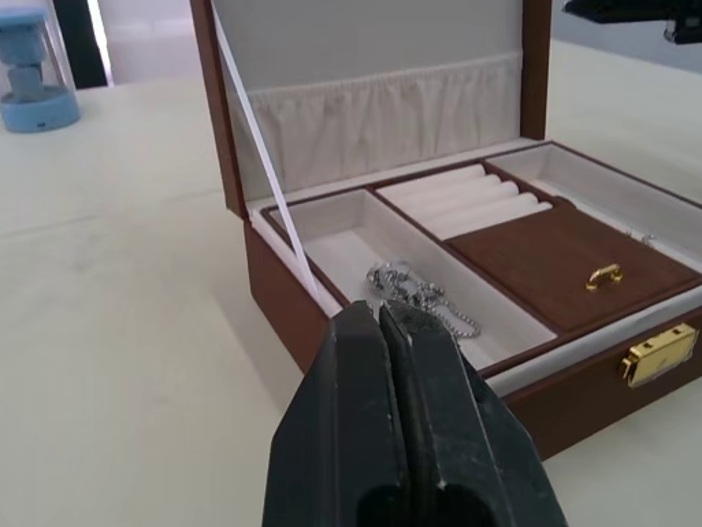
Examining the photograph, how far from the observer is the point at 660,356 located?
0.207 m

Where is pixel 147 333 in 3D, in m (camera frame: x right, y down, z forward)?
(-0.113, 0.039, 0.294)

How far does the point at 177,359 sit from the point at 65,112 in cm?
43.9

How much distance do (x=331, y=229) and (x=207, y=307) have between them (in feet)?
0.283

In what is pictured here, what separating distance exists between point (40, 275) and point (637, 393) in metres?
0.343

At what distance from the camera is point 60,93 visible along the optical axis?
58.2 centimetres

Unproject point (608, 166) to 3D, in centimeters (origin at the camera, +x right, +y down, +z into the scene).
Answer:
(15.9, -6.0, 33.6)

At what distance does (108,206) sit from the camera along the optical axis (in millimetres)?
417

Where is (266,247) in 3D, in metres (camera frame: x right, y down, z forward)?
(-0.043, -0.008, 0.271)

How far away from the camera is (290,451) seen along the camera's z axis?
63mm

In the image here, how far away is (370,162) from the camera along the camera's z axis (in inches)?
13.65

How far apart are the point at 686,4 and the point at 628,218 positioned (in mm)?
161

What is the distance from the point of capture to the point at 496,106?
1.238 ft

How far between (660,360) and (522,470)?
17.8 cm

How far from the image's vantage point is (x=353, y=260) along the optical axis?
28.7 cm

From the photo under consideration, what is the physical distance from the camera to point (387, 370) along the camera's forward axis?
0.071m

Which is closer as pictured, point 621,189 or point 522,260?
point 522,260

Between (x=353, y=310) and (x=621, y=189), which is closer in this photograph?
(x=353, y=310)

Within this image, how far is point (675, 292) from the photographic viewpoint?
0.213 m

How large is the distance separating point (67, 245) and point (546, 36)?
0.353m

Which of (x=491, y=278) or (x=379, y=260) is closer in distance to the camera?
(x=491, y=278)

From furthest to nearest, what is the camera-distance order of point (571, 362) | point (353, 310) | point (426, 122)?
point (426, 122) > point (571, 362) > point (353, 310)

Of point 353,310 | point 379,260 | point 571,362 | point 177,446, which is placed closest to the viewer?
point 353,310
